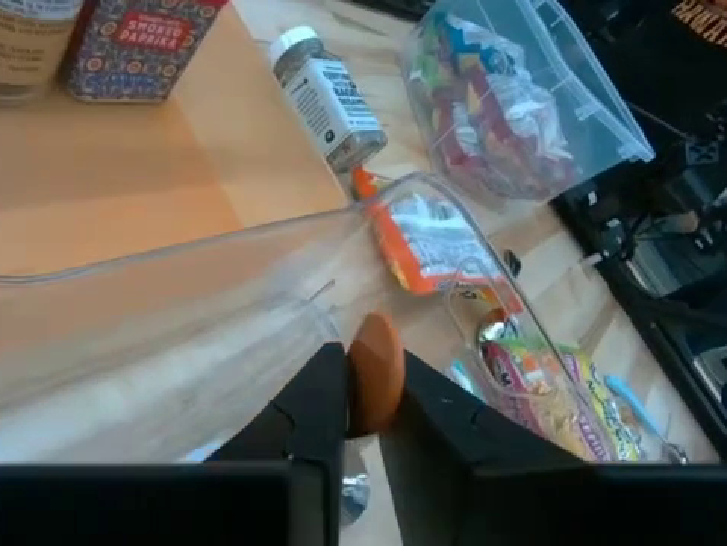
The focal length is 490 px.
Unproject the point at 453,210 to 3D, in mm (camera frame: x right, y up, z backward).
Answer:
(74, 52, -418)

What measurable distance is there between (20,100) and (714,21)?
63.44 inches

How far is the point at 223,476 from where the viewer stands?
34mm

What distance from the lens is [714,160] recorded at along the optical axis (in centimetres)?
61.9

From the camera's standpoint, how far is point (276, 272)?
29.0 cm

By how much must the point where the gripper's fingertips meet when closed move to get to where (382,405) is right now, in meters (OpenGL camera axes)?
(0.003, -0.003, 0.023)

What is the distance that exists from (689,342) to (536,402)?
1.652 ft

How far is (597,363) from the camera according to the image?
55.7 centimetres

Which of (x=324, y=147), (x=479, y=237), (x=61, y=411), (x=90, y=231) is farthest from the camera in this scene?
(x=479, y=237)

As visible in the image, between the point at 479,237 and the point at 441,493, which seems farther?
the point at 479,237

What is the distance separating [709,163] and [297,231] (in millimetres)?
553

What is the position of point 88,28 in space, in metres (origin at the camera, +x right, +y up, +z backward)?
(-0.128, 0.114, -0.217)

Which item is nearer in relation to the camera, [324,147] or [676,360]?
[324,147]

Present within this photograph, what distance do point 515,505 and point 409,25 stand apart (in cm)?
74.5

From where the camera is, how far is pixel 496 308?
1.380 feet

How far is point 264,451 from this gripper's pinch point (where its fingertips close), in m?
0.052

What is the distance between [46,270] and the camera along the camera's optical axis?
7.75 inches

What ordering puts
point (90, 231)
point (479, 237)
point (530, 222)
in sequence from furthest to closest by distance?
1. point (530, 222)
2. point (479, 237)
3. point (90, 231)

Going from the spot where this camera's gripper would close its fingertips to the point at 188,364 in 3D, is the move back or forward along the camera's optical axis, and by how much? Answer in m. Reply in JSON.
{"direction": "forward", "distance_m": 0.112}

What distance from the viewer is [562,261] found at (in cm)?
64.2

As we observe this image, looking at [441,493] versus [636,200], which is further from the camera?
[636,200]

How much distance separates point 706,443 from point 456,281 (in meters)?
0.547

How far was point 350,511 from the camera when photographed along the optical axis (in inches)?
9.30

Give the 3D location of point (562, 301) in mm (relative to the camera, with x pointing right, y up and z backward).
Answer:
(224, -32, -575)

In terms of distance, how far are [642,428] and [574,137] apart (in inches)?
12.72

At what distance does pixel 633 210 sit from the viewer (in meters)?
0.692

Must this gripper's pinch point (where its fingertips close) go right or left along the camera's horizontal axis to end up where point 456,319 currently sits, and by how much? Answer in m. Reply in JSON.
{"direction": "right", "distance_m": 0.074}
